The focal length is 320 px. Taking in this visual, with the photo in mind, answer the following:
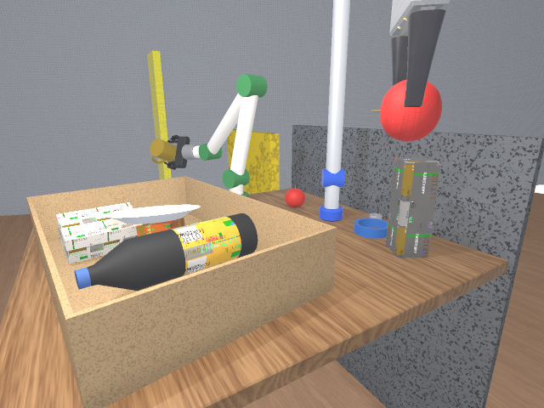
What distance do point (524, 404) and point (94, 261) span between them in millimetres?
1417

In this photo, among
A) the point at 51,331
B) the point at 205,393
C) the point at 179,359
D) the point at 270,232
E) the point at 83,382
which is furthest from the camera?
the point at 270,232

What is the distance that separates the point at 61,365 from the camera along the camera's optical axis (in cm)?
40.9

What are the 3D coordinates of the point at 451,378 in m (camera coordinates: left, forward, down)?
(-0.479, 0.853, 0.465)

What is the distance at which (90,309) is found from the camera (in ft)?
1.06

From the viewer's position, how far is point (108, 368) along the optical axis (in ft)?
1.13

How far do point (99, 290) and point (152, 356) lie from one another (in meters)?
0.27

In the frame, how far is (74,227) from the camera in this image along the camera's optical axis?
681mm

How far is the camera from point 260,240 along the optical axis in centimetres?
72.6

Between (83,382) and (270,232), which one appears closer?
(83,382)

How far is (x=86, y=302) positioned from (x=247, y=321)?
29.0cm

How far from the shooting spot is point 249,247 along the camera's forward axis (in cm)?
63.8

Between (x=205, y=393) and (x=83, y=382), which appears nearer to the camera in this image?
(x=83, y=382)

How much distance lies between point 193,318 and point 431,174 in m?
0.54

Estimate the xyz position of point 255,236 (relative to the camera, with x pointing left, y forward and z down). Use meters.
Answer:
(0.033, 0.640, 0.065)

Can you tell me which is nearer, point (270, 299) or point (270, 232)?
point (270, 299)

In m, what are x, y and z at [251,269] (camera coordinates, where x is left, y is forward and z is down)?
(0.029, 0.446, 0.090)

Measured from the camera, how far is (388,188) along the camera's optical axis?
93.8 centimetres

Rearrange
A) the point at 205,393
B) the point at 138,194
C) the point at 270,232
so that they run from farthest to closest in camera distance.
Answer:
the point at 138,194 > the point at 270,232 > the point at 205,393

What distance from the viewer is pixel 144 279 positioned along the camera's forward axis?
51.2 cm

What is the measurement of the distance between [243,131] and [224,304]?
0.69 meters

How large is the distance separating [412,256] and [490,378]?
38.3cm

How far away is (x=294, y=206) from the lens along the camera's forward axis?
3.484 feet
